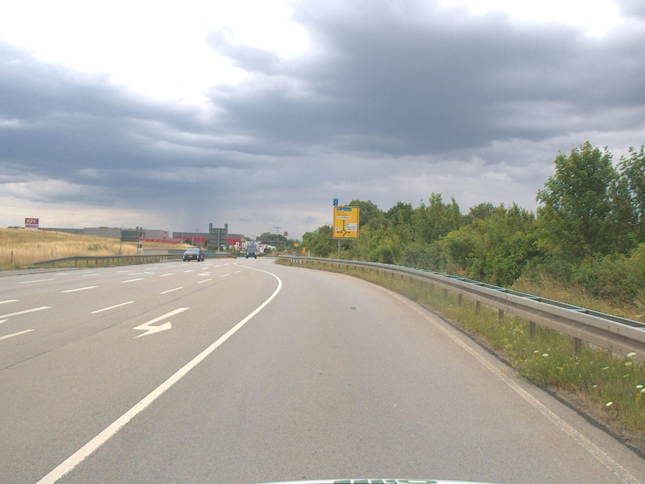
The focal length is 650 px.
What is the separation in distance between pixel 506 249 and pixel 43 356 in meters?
19.7

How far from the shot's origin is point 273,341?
34.6 ft

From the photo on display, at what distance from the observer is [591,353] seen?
7.54 metres

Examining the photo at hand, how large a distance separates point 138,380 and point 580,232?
18256mm

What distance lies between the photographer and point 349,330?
11.8 m

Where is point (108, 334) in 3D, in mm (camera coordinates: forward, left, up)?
(11282, 3642, -1506)

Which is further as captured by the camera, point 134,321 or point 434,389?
point 134,321

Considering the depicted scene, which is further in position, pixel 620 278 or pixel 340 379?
pixel 620 278

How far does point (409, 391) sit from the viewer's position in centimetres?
682

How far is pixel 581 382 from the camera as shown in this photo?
678 centimetres

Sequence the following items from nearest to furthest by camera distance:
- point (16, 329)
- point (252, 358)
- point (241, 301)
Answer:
point (252, 358), point (16, 329), point (241, 301)

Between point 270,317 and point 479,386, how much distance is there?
7564 mm

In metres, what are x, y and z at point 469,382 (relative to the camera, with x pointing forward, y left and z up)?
(7.28, -1.65, -1.51)

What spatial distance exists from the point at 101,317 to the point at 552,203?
51.1 ft

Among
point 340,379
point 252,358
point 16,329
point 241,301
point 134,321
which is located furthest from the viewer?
point 241,301

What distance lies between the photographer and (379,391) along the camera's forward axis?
22.7ft

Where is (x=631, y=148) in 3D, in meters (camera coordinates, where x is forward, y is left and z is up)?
(20.12, -9.73, 2.81)

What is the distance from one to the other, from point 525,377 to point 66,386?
5.08m

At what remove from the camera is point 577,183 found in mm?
21405

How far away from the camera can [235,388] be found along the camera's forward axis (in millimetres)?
7168

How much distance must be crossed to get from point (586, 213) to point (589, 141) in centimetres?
255

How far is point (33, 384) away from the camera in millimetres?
7307

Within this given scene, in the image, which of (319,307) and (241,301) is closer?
(319,307)
